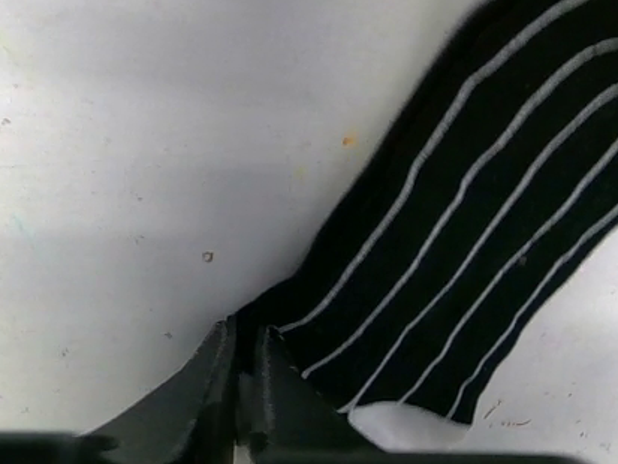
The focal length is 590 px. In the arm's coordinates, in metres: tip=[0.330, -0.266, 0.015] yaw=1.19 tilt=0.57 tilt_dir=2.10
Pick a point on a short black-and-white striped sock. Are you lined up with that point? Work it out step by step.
Short black-and-white striped sock: pixel (515, 220)
Going straight down, the gripper lands at: (245, 329)
Error right in the image: about 0.075 m
Error up in the image: about 0.023 m
Image right, in the arm's axes = (cos(yaw), sin(yaw)) = (cos(1.19), sin(1.19)) = (0.372, 0.928)
Image up, in the arm's axes = (-sin(yaw), cos(yaw)) = (-0.928, 0.372)
Move = error right * image right + error up * image up = 0.075 * (0.372, 0.928) + 0.023 * (-0.928, 0.372) = (0.007, 0.078) m
Goal = tip + move = (0.330, -0.266) + (0.007, 0.078) = (0.337, -0.188) m
Length of the move = sqrt(0.007^2 + 0.078^2) = 0.078 m
Lined up (within 0.02 m)? 0.078 >= 0.02, so no
